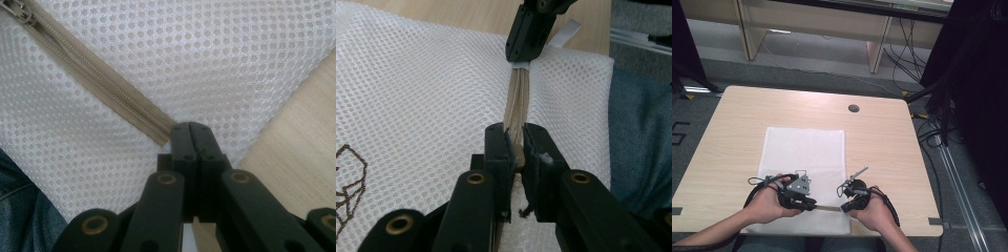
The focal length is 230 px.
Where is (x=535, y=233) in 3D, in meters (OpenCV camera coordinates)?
(0.016, 0.054, 0.115)

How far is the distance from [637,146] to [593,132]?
110mm

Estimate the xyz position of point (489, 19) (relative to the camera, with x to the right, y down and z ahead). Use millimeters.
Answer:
(-13, -99, 211)

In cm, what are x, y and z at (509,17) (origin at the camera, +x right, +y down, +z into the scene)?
(0.5, -10.2, 21.4)

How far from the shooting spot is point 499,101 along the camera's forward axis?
0.164 m

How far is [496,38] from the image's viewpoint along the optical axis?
19.2 centimetres

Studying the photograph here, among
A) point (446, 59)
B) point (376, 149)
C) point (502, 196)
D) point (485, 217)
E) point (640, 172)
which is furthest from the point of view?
point (640, 172)

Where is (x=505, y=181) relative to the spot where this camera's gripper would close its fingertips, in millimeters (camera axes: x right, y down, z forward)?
(-5, 12, -35)

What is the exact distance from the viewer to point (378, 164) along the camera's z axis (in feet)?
0.458

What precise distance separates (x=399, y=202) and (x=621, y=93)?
23.7 cm

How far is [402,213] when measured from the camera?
6.0cm

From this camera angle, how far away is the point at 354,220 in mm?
125

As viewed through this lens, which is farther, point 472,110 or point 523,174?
point 472,110

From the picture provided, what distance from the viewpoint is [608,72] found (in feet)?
0.569

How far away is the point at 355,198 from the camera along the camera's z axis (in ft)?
0.426

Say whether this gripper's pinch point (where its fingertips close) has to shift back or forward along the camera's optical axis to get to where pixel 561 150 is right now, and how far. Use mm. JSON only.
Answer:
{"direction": "forward", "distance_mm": 31}

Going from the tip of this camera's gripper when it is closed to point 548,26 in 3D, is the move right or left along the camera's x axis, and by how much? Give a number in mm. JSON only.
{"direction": "right", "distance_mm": 26}

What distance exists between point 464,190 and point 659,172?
0.229 metres

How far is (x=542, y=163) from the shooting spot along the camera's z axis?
0.255 ft

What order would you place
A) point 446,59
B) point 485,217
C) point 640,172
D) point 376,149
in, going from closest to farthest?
point 485,217 < point 376,149 < point 446,59 < point 640,172

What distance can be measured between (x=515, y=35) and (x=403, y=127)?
0.103 m

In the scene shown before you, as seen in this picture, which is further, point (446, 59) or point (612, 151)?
point (612, 151)

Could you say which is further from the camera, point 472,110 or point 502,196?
point 472,110

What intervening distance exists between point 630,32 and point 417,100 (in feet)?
4.010

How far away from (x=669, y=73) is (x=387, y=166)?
120.9 cm

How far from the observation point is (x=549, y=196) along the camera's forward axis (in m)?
0.078

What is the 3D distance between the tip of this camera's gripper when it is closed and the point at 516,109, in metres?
0.052
